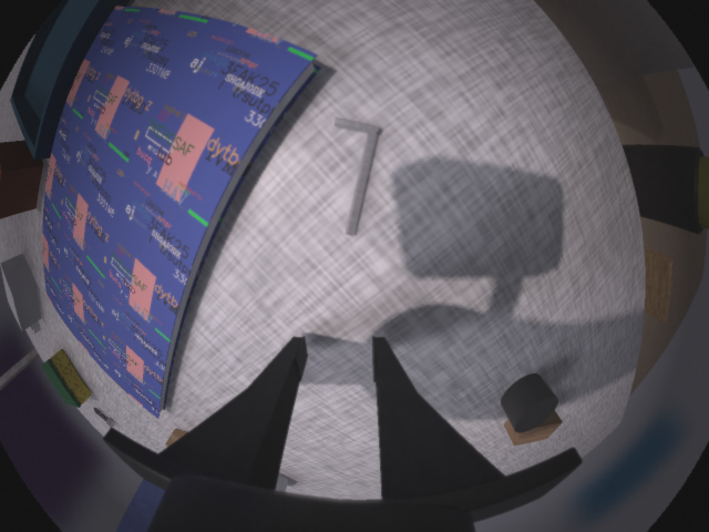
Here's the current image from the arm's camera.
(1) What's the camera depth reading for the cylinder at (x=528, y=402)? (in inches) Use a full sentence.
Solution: From the viewpoint of this photo, the cylinder at (x=528, y=402) is 4 in away.
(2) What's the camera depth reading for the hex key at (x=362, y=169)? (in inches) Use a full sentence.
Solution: From the viewpoint of this photo, the hex key at (x=362, y=169) is 3 in away.
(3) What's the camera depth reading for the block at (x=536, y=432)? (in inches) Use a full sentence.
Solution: From the viewpoint of this photo, the block at (x=536, y=432) is 4 in away.
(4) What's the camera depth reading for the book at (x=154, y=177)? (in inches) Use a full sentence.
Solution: From the viewpoint of this photo, the book at (x=154, y=177) is 3 in away.
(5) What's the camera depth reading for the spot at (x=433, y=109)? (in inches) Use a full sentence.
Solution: From the viewpoint of this photo, the spot at (x=433, y=109) is 3 in away.
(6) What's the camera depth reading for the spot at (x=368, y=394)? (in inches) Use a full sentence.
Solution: From the viewpoint of this photo, the spot at (x=368, y=394) is 5 in away.
